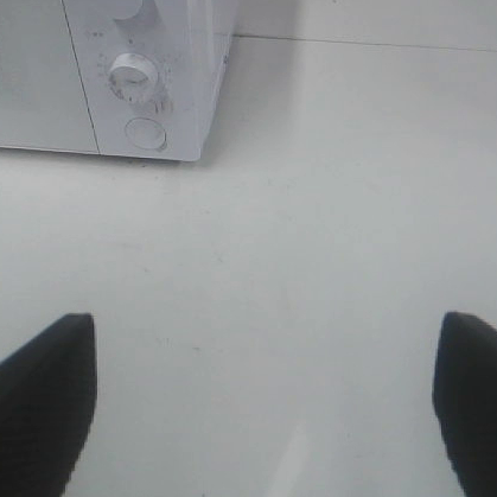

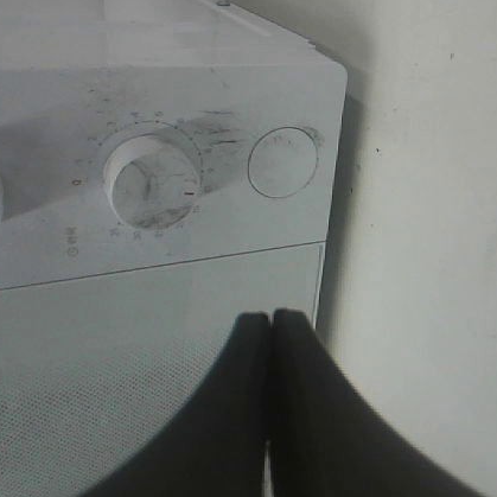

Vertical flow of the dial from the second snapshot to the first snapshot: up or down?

Up.

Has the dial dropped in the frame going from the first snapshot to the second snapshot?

Yes.

